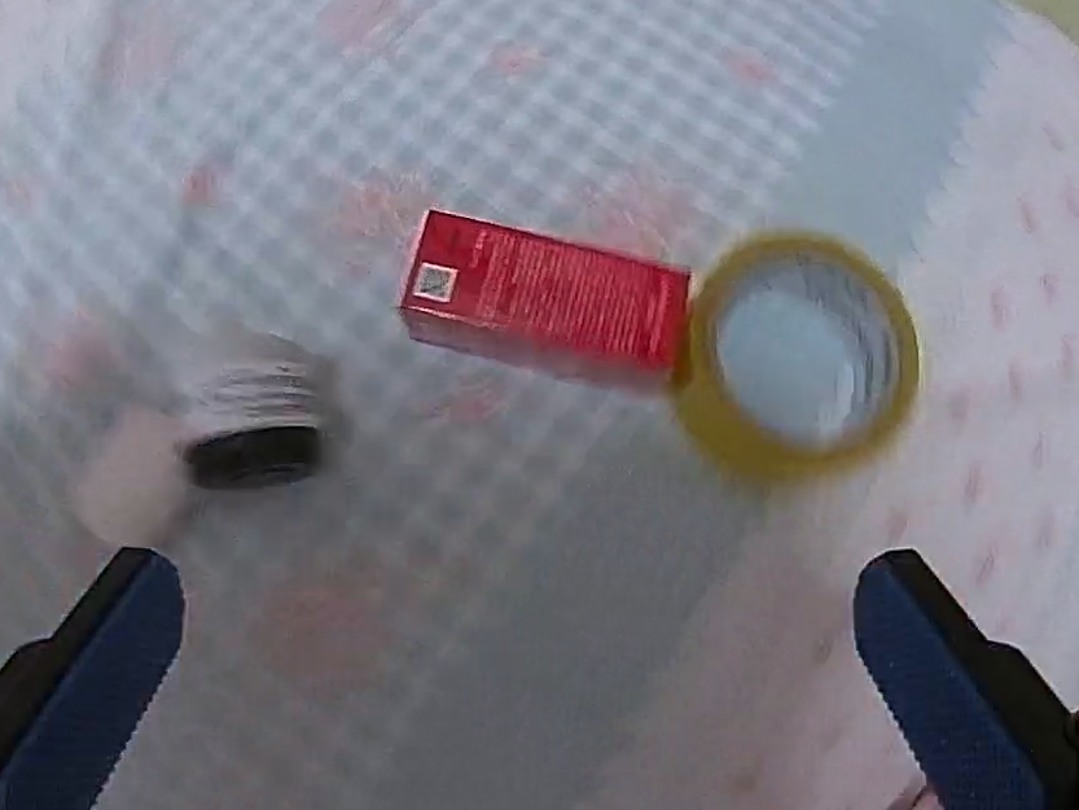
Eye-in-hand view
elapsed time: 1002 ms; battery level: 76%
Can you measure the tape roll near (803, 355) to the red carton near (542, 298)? 11.6cm.
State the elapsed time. 1002 ms
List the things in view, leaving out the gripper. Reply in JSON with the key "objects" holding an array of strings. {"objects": ["red box", "yellow roll of tape", "blurry white and black object", "patterned fabric"]}
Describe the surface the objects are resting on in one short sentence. They are on a pale fabric with blue-grey checks, plain bands and pinkish-red patterns.
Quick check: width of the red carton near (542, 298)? 4.8cm.
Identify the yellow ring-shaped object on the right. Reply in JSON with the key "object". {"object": "roll of tape"}
